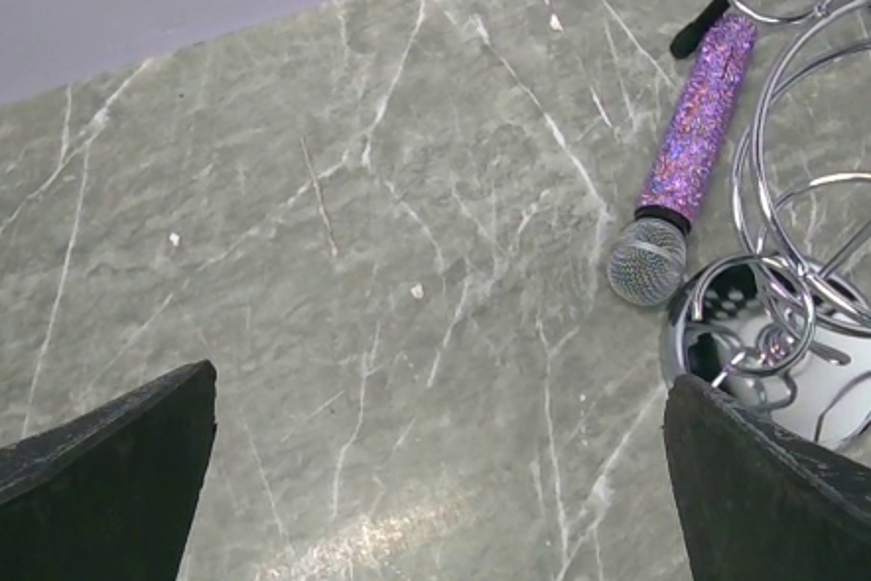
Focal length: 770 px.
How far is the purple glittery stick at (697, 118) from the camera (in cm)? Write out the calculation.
Physical size: about 3.6 cm
Edge pixels: (675, 110), (723, 128)
Size in pixels = sqrt((723 - 675)^2 + (128 - 110)^2) = 51 px
Distance = focal length * physical size / size in pixels = 770 * 3.6 / 51 = 54.4 cm
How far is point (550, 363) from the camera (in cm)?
52.0
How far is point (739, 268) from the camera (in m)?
0.520
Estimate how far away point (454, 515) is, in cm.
48.8
